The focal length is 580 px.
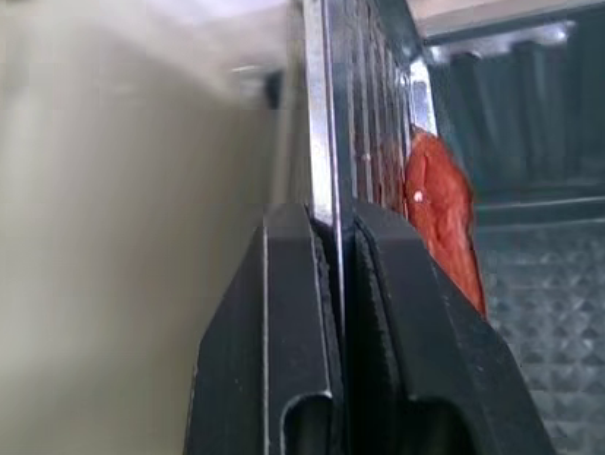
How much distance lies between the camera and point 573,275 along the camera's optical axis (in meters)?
0.303

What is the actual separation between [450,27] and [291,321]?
0.183m

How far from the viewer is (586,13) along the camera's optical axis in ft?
0.647

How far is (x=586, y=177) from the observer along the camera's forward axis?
298 millimetres

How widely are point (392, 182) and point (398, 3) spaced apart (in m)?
0.065

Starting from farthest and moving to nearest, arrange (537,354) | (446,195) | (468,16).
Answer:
(537,354)
(468,16)
(446,195)

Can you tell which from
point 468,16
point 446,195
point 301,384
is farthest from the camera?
point 468,16

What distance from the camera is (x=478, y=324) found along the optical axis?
2.70 inches

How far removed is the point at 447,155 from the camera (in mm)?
166

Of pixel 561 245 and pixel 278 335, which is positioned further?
pixel 561 245

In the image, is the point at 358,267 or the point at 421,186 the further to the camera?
the point at 421,186

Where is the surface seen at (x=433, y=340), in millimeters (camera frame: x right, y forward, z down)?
(14, 64, 12)

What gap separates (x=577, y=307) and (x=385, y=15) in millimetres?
186

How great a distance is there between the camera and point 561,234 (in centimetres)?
31.3

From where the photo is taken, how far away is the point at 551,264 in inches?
12.25

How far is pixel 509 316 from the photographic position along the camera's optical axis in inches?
12.30

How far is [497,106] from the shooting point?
26.2cm

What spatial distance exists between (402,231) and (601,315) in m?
0.251

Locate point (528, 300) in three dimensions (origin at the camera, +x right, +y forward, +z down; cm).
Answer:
(11.4, 31.2, 3.6)

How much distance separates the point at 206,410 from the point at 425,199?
4.04 inches

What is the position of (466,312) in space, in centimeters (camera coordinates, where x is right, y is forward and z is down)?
(1.8, 6.9, 0.9)

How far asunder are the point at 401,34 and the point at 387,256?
15.5cm

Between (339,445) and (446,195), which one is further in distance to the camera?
(446,195)
